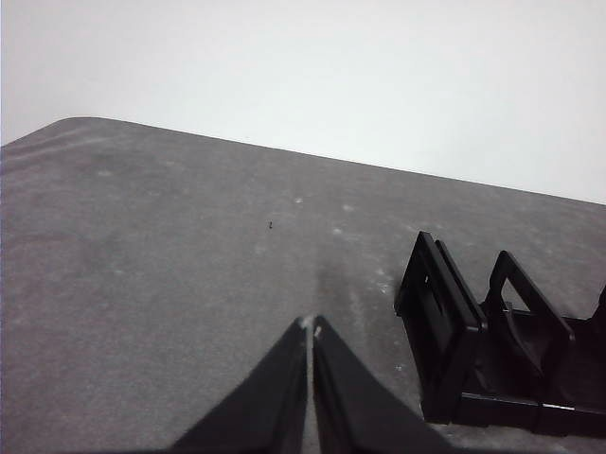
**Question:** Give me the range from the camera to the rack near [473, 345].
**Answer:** 246 mm

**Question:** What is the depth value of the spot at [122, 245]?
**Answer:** 390 mm

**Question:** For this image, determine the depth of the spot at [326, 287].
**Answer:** 387 mm

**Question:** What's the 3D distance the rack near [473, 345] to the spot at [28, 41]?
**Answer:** 745 mm

